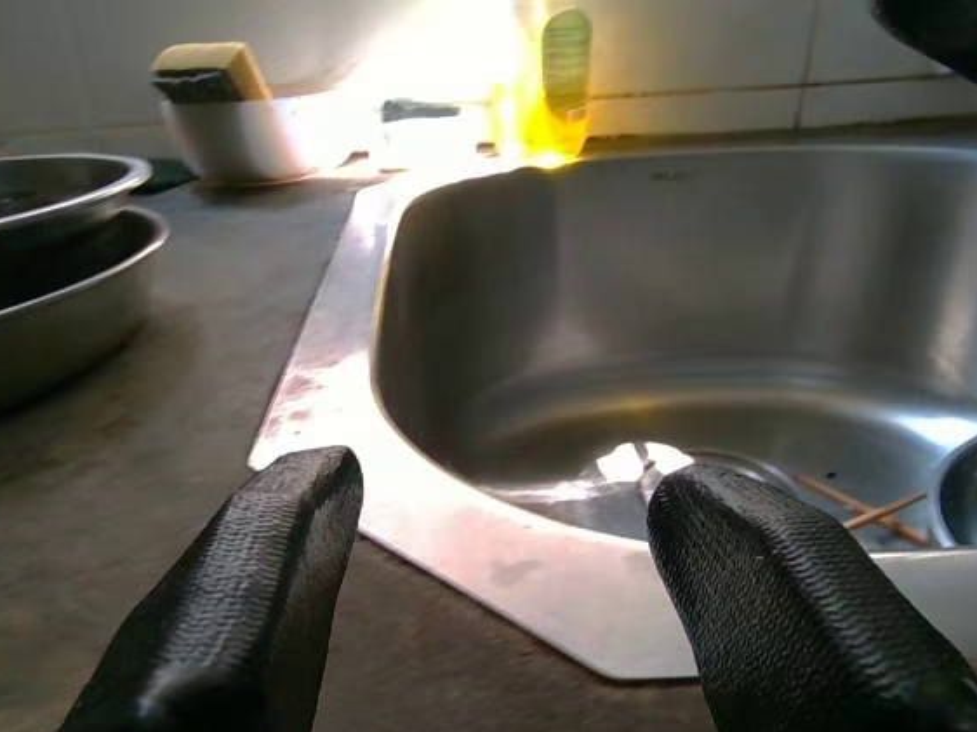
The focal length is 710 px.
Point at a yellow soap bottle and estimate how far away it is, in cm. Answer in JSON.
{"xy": [541, 126], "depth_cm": 50.6}
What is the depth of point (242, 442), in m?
0.18
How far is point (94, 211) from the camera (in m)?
0.22
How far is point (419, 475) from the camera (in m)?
0.16
